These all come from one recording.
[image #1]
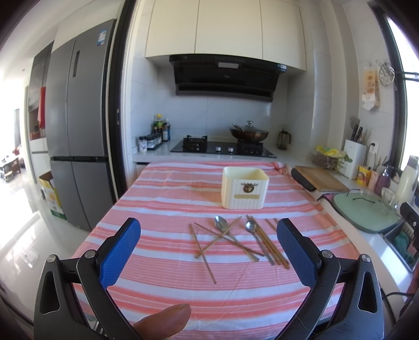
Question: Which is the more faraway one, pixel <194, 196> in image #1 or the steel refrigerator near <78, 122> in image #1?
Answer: The steel refrigerator near <78, 122> in image #1.

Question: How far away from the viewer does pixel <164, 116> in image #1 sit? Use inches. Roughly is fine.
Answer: 57 in.

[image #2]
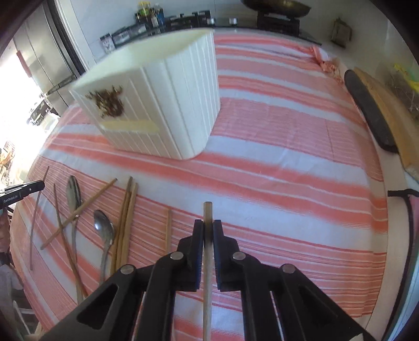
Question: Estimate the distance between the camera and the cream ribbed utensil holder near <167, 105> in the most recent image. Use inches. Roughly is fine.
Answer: 4 in.

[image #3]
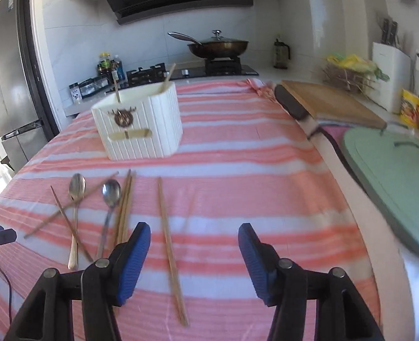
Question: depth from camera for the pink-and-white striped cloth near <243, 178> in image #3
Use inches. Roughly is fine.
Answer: 12 in.

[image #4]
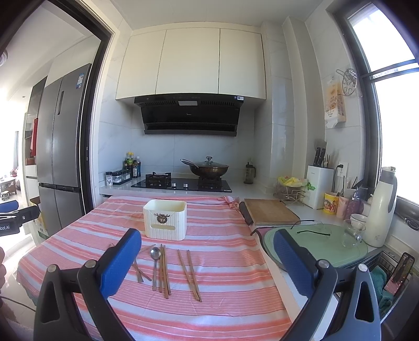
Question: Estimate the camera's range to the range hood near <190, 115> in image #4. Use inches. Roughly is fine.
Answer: 52 in.

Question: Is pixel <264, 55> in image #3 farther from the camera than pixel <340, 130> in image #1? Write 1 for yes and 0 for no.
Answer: 1

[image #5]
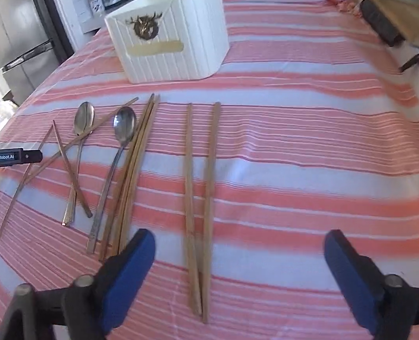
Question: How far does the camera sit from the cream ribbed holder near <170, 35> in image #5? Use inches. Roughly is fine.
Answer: 11 in.

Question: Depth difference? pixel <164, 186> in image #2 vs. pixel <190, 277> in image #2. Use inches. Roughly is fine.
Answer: 5 in.

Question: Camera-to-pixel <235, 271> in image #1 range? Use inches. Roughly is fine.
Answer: 13 in.

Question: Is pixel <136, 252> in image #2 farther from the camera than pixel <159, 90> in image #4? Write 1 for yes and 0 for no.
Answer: 0

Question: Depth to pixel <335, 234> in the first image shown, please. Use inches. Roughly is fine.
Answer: 16 in.

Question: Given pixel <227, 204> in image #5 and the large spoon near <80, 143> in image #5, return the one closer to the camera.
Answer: Pixel <227, 204> in image #5.

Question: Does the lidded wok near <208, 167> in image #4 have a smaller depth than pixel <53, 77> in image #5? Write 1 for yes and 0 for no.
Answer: 0

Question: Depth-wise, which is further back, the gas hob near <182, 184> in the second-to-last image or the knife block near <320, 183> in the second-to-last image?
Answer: The gas hob.

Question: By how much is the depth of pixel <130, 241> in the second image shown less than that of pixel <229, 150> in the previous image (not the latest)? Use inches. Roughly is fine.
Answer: 55 in.

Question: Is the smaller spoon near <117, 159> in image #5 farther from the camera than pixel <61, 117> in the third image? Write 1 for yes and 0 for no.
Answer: 0

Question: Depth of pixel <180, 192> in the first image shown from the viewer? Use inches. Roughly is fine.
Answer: 27 in.

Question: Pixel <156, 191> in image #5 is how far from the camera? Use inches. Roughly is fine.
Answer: 9 in.

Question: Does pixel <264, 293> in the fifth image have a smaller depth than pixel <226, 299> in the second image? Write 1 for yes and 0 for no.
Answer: 0

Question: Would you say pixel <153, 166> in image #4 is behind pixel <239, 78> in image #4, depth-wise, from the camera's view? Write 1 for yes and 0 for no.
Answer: 1

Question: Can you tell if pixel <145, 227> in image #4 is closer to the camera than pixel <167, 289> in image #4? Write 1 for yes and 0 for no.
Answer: 0

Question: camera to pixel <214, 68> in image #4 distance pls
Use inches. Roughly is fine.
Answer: 41 in.

